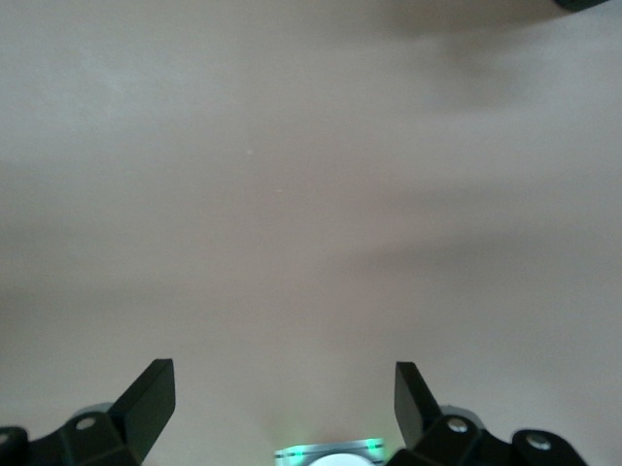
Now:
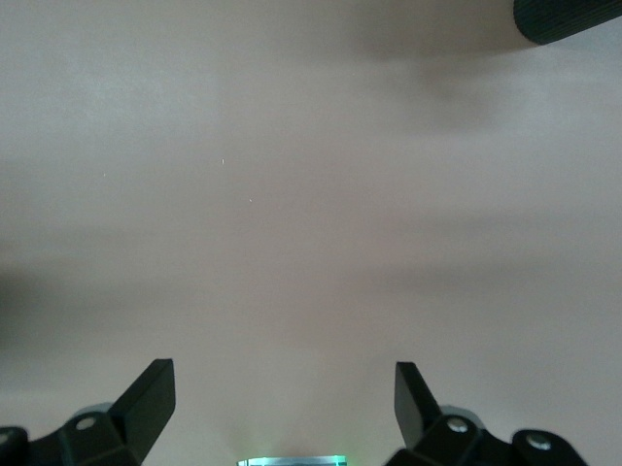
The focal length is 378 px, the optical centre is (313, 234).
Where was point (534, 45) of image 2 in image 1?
[567, 13]
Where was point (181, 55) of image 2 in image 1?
[201, 42]
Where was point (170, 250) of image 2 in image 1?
[199, 246]
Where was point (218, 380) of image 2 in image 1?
[252, 372]
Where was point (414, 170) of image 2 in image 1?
[445, 150]
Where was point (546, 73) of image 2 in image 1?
[579, 42]
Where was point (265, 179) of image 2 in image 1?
[294, 167]
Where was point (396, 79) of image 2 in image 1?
[424, 56]
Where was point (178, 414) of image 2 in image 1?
[214, 407]
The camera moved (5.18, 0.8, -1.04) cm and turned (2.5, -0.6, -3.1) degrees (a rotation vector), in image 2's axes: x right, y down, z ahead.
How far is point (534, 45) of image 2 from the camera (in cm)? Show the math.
Match in image 1: (567, 13)
Lens distortion: small
Corrected for the turn = (567, 13) rotated by (-2.5, 0.6, 3.1) degrees = (578, 47)
Disparity in x = 578 - 534 = 44 px
Pixels from centre = 578 - 313 = 265 px
Depth = (focal length * move right - pixels from centre * move ahead) / disparity = (378 * 5.18 - 265 * (-1.04)) / 44 = (1958.04 - (-275.6)) / 44 = 2233.64 / 44 = 50.8 cm
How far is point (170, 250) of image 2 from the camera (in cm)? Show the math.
Match in image 1: (199, 246)
Lens distortion: small
Corrected for the turn = (199, 246) rotated by (-2.5, 0.6, 3.1) degrees = (202, 256)
Disparity in x = 202 - 170 = 32 px
Pixels from centre = 202 - 313 = -111 px
Depth = (focal length * move right - pixels from centre * move ahead) / disparity = (378 * 5.18 - (-111) * (-1.04)) / 32 = (1958.04 - 115.44) / 32 = 1842.6 / 32 = 57.6 cm
